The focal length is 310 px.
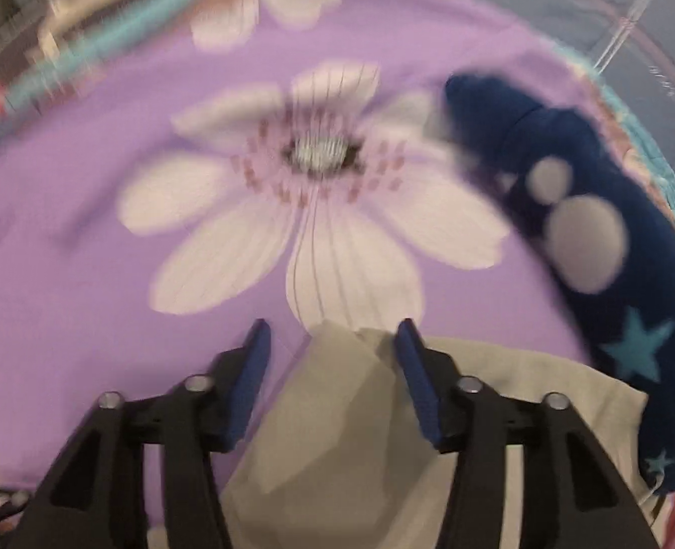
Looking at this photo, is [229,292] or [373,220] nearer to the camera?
[229,292]

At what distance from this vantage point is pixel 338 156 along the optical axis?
18.6 cm

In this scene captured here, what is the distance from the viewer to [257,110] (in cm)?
18.5

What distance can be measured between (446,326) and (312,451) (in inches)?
3.28

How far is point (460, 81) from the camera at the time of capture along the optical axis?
7.44 inches

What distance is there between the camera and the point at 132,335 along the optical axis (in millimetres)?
135

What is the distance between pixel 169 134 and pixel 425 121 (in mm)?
190

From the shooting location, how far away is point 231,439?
6.9cm

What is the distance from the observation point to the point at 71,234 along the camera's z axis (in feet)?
0.510

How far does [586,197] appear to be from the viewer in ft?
0.441

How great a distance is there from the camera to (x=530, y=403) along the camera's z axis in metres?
0.072

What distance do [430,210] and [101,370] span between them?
0.209 m

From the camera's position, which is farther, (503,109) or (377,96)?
(377,96)

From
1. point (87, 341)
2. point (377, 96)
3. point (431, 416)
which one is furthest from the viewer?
point (377, 96)

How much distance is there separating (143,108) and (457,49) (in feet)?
0.949

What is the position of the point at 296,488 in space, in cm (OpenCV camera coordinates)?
(-1.6, 8.5, 10.0)

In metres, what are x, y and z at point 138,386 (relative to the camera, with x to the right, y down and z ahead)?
(-0.098, 0.058, 0.123)

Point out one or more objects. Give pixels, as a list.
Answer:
- navy star-patterned fleece (609, 249)
